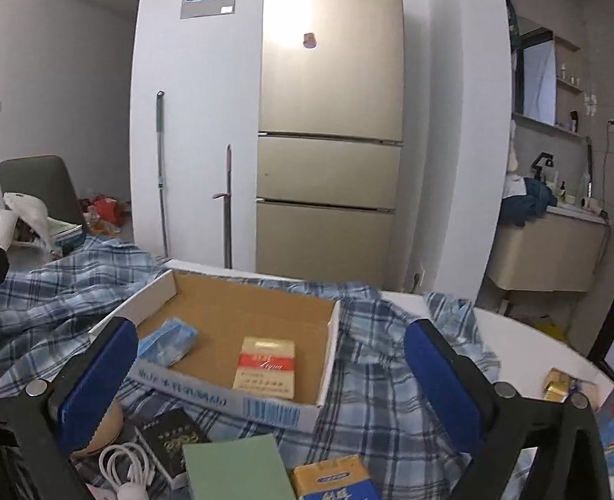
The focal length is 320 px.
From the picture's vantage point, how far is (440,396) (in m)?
0.082

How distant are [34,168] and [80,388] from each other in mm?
1191

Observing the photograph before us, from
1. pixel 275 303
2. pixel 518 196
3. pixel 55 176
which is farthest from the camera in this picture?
pixel 518 196

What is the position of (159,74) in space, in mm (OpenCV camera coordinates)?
(-813, -995, 1460)

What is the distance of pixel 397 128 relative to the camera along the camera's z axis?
3.368ft

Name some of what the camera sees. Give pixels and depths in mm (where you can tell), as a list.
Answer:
- box (323,348)
- dark booklet (171,444): 192 mm
- cloth (378,348): 373 mm

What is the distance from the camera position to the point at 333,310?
394mm

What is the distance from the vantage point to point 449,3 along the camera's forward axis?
97.7 centimetres

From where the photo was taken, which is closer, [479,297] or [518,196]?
[518,196]

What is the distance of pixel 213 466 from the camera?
0.178 m

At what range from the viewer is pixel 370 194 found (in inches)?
44.08

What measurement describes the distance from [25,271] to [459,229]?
4.541 ft

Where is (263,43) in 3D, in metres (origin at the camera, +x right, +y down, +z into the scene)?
(-0.135, -0.732, 0.954)

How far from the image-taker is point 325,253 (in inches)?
47.66

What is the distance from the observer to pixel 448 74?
114.6cm

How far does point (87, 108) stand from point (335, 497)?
11.470 feet

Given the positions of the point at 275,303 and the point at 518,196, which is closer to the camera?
the point at 275,303

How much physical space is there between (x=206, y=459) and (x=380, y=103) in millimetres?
1098
